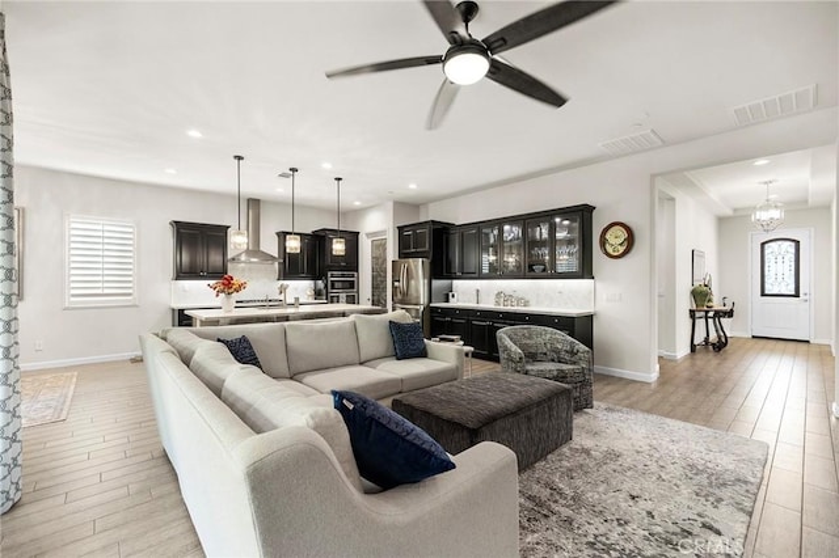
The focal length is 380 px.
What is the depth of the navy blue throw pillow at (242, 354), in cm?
318.6
